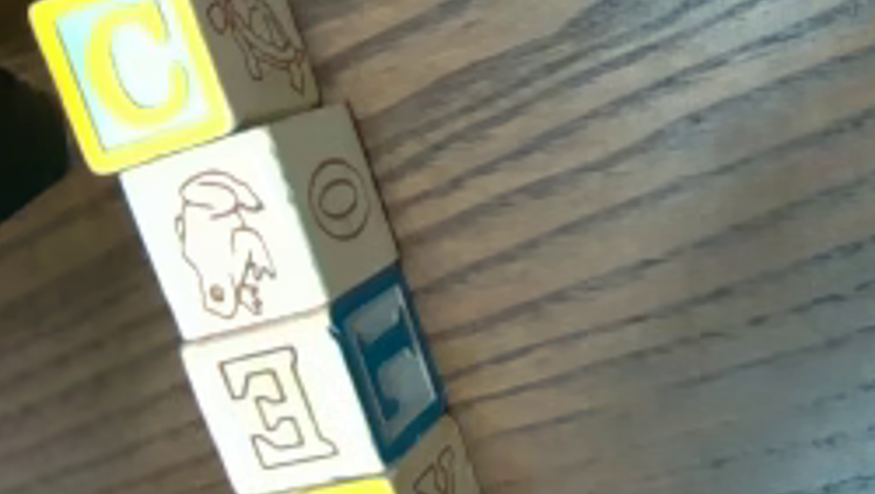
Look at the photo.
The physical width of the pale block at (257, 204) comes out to 0.039 meters.
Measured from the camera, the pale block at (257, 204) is 0.182 meters away.
